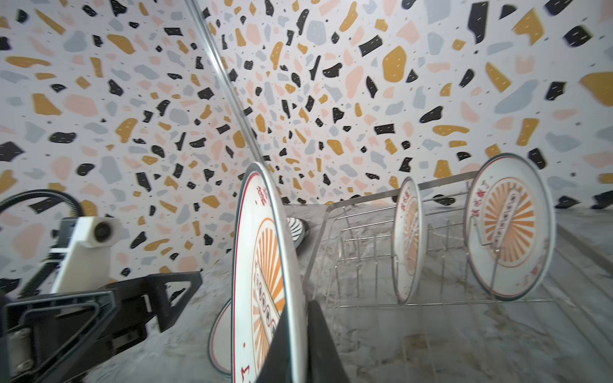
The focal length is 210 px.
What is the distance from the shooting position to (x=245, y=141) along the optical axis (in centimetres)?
88.7

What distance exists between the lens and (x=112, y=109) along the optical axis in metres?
0.604

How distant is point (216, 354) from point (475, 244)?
1.553 feet

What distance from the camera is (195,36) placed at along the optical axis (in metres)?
0.761

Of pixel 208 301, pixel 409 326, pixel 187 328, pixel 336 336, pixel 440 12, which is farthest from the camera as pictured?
pixel 208 301

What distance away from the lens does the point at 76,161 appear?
54.8 centimetres

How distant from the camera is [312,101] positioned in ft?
2.146

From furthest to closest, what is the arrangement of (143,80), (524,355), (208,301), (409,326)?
1. (143,80)
2. (208,301)
3. (409,326)
4. (524,355)

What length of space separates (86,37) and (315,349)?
2.893 feet

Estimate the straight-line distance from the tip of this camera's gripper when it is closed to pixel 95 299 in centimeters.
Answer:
17.7

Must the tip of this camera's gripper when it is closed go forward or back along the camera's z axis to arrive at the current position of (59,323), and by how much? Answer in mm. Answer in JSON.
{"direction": "forward", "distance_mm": 84}

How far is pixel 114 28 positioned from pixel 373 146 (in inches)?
31.64

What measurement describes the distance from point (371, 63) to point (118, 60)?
705 millimetres

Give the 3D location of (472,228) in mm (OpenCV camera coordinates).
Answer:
(285, 61, 358)

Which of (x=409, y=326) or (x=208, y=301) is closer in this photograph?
(x=409, y=326)

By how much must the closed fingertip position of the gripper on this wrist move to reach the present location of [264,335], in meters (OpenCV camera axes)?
(-0.023, 0.038, 0.046)

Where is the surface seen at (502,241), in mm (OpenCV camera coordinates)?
(276, 66, 294)

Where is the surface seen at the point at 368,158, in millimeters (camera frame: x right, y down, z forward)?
(194, -86, 628)

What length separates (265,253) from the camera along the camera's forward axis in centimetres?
14.8

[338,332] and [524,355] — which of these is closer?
[524,355]

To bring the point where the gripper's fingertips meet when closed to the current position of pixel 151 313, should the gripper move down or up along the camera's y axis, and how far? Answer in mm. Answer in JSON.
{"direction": "down", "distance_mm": 92}

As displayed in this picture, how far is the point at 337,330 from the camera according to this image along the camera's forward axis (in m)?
0.354

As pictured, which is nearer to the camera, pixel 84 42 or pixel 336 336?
pixel 336 336

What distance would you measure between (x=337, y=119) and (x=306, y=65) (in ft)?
0.550

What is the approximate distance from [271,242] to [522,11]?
1.718 feet

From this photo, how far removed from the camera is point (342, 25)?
512 millimetres

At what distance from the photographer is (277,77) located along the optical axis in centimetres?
68.9
